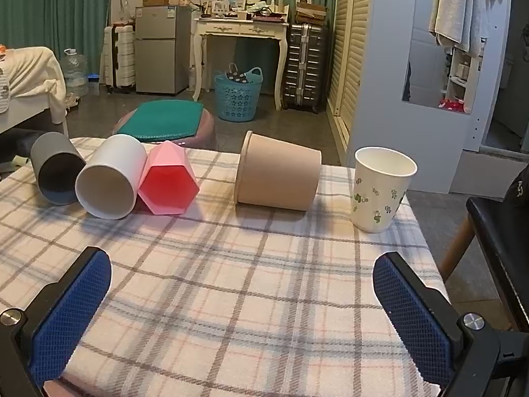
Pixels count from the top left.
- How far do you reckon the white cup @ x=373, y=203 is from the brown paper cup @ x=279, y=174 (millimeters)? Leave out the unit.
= 107
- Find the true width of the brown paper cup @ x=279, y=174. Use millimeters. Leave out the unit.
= 87
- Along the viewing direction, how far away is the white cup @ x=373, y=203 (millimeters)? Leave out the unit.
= 319
